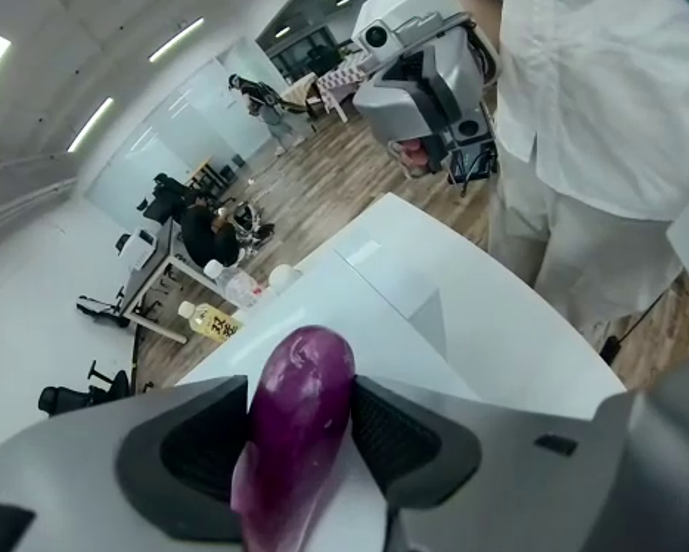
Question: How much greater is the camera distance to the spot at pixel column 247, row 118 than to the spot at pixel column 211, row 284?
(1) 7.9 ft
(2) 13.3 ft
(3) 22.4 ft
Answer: 1

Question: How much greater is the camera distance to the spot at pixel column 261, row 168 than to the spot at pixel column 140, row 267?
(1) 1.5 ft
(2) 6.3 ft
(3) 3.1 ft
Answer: 2

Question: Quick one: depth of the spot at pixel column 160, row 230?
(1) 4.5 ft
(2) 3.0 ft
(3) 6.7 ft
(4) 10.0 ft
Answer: 3

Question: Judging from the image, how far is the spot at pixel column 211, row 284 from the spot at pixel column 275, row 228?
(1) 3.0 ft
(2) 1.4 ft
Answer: 1

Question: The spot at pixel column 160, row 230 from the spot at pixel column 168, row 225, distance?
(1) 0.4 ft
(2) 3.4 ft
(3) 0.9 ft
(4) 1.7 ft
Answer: 3

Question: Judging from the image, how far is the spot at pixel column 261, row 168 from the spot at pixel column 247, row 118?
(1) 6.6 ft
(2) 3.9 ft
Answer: 1

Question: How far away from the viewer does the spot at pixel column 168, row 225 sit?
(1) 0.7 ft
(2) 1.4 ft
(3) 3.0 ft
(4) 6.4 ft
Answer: 4

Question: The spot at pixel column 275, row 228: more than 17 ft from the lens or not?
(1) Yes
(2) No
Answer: 2

